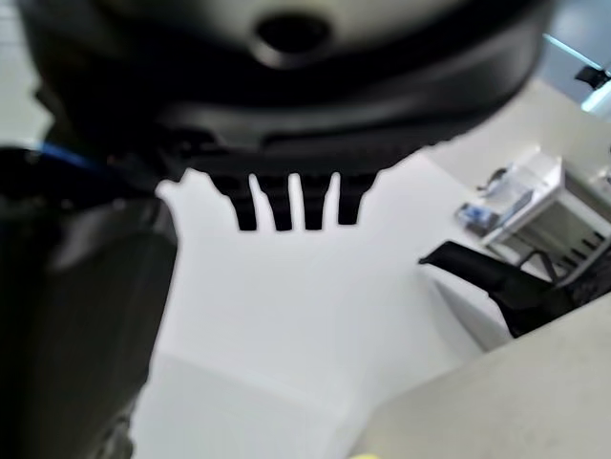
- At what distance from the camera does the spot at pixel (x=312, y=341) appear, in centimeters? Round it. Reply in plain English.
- Seen from the camera, the spot at pixel (x=312, y=341) lies at a depth of 69cm.
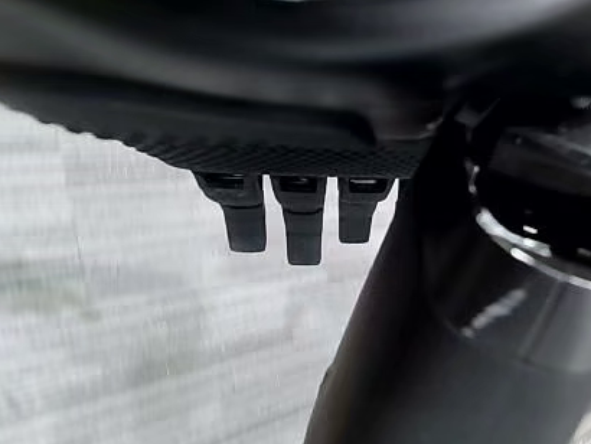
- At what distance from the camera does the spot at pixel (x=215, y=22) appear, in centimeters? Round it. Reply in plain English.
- Seen from the camera, the spot at pixel (x=215, y=22) lies at a depth of 6cm.
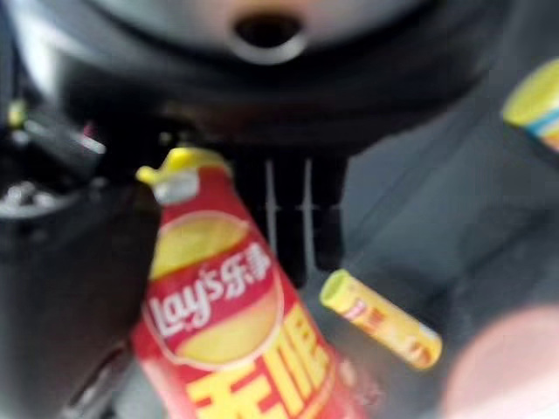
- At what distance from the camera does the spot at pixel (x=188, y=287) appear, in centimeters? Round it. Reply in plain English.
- Seen from the camera, the spot at pixel (x=188, y=287) lies at a depth of 9cm.
